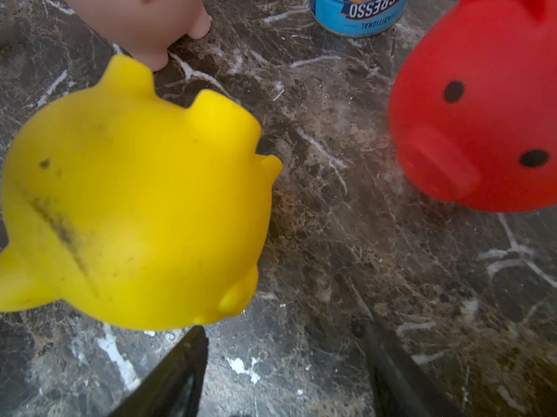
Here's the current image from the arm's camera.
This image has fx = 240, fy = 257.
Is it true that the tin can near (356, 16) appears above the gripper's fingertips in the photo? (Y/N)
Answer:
Y.
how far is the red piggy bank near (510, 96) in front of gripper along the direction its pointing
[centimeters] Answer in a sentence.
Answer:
To be level with the red piggy bank near (510, 96), the gripper must still advance 3.0 centimeters.
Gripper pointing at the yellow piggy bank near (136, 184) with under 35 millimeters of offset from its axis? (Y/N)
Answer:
N.
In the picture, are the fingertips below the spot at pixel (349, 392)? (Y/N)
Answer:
N.
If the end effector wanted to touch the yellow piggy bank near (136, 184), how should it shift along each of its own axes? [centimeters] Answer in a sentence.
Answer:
Move the gripper 5.0 centimeters left, 5.8 centimeters up and 1.0 centimeters forward.
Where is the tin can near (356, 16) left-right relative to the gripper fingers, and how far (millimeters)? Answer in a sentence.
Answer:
Laterally, the tin can near (356, 16) lies away from the gripper tips by 53 millimeters right.
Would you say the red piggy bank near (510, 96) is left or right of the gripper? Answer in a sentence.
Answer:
To reach the red piggy bank near (510, 96), the hand has to go right.
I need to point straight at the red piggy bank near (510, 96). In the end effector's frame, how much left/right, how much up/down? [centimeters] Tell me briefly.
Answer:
It's 7.9 centimeters right and 8.2 centimeters up.
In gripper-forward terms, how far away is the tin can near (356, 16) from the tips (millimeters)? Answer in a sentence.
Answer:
Looking down the gripper's axis, the fingertips are behind the tin can near (356, 16) by 162 millimeters.
